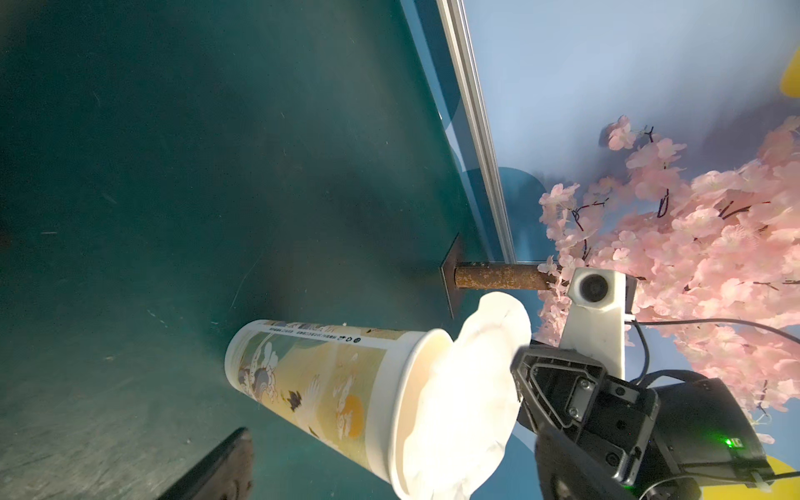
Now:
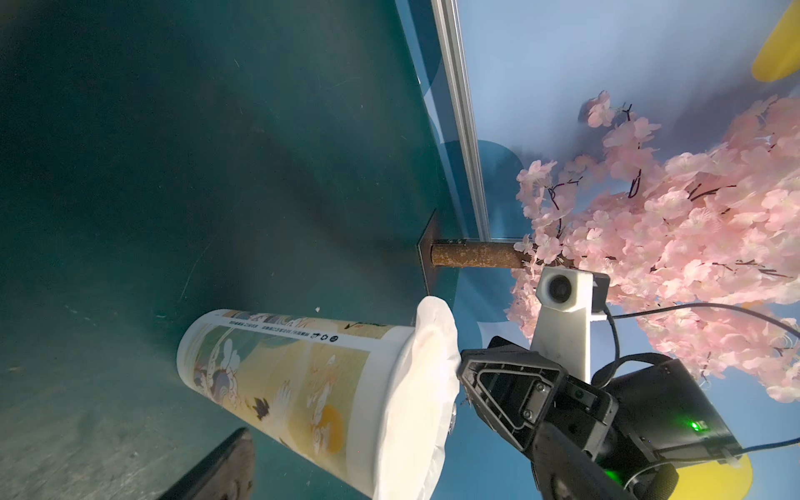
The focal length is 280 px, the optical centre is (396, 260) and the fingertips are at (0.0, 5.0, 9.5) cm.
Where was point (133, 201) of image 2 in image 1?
[198, 227]
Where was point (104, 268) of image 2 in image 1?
[175, 281]
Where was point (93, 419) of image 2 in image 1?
[160, 406]
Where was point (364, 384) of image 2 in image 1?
[381, 376]
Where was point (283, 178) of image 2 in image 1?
[317, 207]
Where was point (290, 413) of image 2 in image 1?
[318, 403]
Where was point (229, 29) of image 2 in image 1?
[276, 88]
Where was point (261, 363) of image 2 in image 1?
[295, 361]
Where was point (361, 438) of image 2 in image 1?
[377, 423]
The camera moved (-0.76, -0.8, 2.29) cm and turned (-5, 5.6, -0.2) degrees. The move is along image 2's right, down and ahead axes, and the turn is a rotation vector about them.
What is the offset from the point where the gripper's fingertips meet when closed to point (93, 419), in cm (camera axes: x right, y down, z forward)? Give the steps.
Match in image 1: (160, 406)
Lens distortion: small
With the camera's turn undone = (160, 406) rotated by (5, -5.6, 0.2) degrees = (120, 387)
Shift in y = 387 - 419 = -32 px
Pixels from centre = 387 - 260 = 127 px
Depth = (focal length × move down - pixels from centre × move ahead) / shift = (280 × (-0.8) - 127 × 2.29) / (-32) = (-224 - 290.83) / (-32) = -514.83 / (-32) = 16.1 cm
Right of the camera ≈ -17.5 cm
Down from the camera ≈ 8.6 cm
From the fingertips = (right, down, depth) - fingertips = (-17.5, 8.6, 16.1) - (0.0, 5.0, 9.5) = (-17.5, 3.6, 6.6) cm
Between the fingers? no
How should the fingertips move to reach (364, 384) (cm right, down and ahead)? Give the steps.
Match in image 1: (381, 376)
Lens distortion: small
With the camera's turn undone = (381, 376) rotated by (5, -5.6, 0.2) degrees = (354, 349)
Shift in y = 349 - 384 = -35 px
Pixels from centre = 349 - 260 = 89 px
Depth = (focal length × move down - pixels from centre × move ahead) / shift = (280 × (-0.8) - 89 × 2.29) / (-35) = (-224 - 203.81) / (-35) = -427.81 / (-35) = 12.2 cm
Right of the camera ≈ -1.4 cm
Down from the camera ≈ 5.1 cm
From the fingertips = (right, down, depth) - fingertips = (-1.4, 5.1, 12.2) - (0.0, 5.0, 9.5) = (-1.4, 0.1, 2.7) cm
Between the fingers? no
